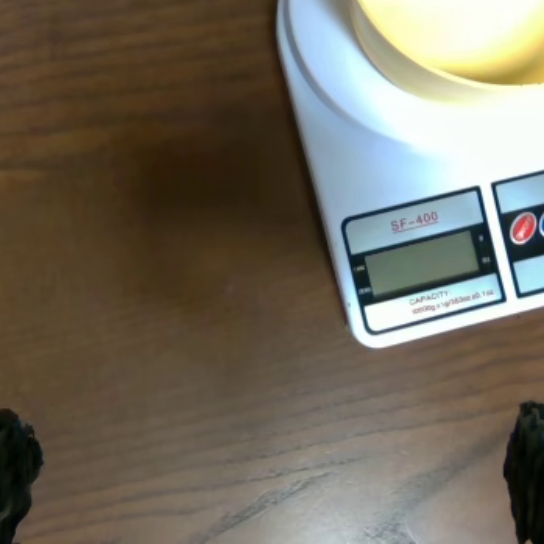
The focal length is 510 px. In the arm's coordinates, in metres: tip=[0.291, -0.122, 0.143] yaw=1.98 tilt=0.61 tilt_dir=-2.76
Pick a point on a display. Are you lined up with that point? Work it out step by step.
Display: pixel (435, 261)
Where the gripper would land if it went straight down: (265, 381)
Offset right in the picture ≈ 0.078 m
Offset up in the picture ≈ 0.056 m
Picture right, in the arm's axes = (cos(yaw), sin(yaw)) = (cos(1.98), sin(1.98)) = (-0.398, 0.917)
Picture up, in the arm's axes = (-sin(yaw), cos(yaw)) = (-0.917, -0.398)
Move = offset right × picture right + offset up × picture up = 0.078 × (-0.398, 0.917) + 0.056 × (-0.917, -0.398) = (-0.082, 0.049) m
Target = tip + move = (0.291, -0.122) + (-0.082, 0.049) = (0.209, -0.073) m
Distance to move = √((-0.082)² + 0.049²) = 0.096 m
Lined up (within 0.02 m)? 0.096 ≥ 0.02, so no
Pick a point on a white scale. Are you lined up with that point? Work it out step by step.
White scale: pixel (480, 195)
Where the gripper would land if it went straight down: (265, 381)
Offset right in the picture ≈ 0.100 m
Offset up in the picture ≈ 0.086 m
Picture right, in the arm's axes = (cos(yaw), sin(yaw)) = (cos(1.98), sin(1.98)) = (-0.398, 0.917)
Picture up, in the arm's axes = (-sin(yaw), cos(yaw)) = (-0.917, -0.398)
Move = offset right × picture right + offset up × picture up = 0.100 × (-0.398, 0.917) + 0.086 × (-0.917, -0.398) = (-0.119, 0.057) m
Target = tip + move = (0.291, -0.122) + (-0.119, 0.057) = (0.172, -0.065) m
Distance to move = √((-0.119)² + 0.057²) = 0.132 m
Lined up (within 0.02 m)? 0.132 ≥ 0.02, so no
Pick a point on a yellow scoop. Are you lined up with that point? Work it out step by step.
Yellow scoop: pixel (480, 35)
Where the gripper would land if it went straight down: (265, 381)
Offset right in the picture ≈ 0.093 m
Offset up in the picture ≈ 0.152 m
Picture right, in the arm's axes = (cos(yaw), sin(yaw)) = (cos(1.98), sin(1.98)) = (-0.398, 0.917)
Picture up, in the arm's axes = (-sin(yaw), cos(yaw)) = (-0.917, -0.398)
Move = offset right × picture right + offset up × picture up = 0.093 × (-0.398, 0.917) + 0.152 × (-0.917, -0.398) = (-0.176, 0.025) m
Target = tip + move = (0.291, -0.122) + (-0.176, 0.025) = (0.115, -0.097) m
Distance to move = √((-0.176)² + 0.025²) = 0.178 m
Lined up (within 0.02 m)? 0.178 ≥ 0.02, so no
